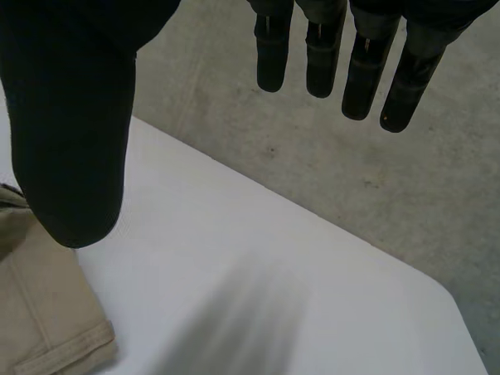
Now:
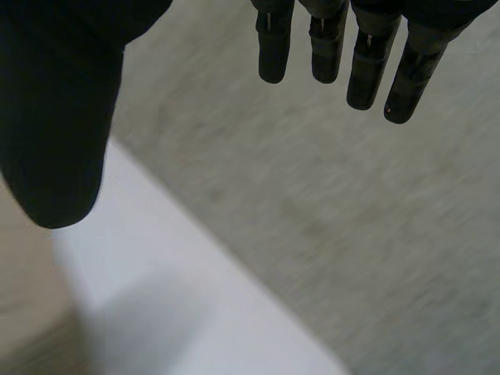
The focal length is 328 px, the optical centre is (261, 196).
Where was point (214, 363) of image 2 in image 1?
[311, 294]
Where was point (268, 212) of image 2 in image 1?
[323, 155]
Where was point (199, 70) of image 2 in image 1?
[221, 41]
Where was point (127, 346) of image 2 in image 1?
[232, 289]
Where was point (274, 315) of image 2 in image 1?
[355, 249]
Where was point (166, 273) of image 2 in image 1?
[246, 230]
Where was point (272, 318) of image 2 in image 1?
[354, 252]
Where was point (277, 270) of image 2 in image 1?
[346, 207]
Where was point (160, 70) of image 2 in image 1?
[186, 54]
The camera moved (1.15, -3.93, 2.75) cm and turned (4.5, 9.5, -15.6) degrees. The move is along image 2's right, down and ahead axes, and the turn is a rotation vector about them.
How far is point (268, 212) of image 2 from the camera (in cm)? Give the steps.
Same point in image 1: (323, 155)
Lens distortion: small
With the camera's turn undone = (323, 155) rotated by (-4.5, -9.5, 15.6) degrees = (273, 192)
Disparity in y = 192 - 212 = -20 px
Pixels from centre = 192 - 196 = -4 px
Depth = (focal length * move down - pixels from centre * move ahead) / disparity = (328 * (-3.93) - (-4) * 2.75) / (-20) = (-1289.04 - (-11)) / (-20) = -1278.04 / (-20) = 63.9 cm
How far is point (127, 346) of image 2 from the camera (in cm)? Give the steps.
Same point in image 1: (232, 289)
Lens distortion: small
With the camera's turn undone = (232, 289) rotated by (-4.5, -9.5, 15.6) degrees = (146, 301)
Disparity in y = 301 - 346 = -45 px
Pixels from centre = 301 - 196 = 105 px
Depth = (focal length * move down - pixels from centre * move ahead) / disparity = (328 * (-3.93) - 105 * 2.75) / (-45) = (-1289.04 - 288.75) / (-45) = -1577.79 / (-45) = 35.1 cm
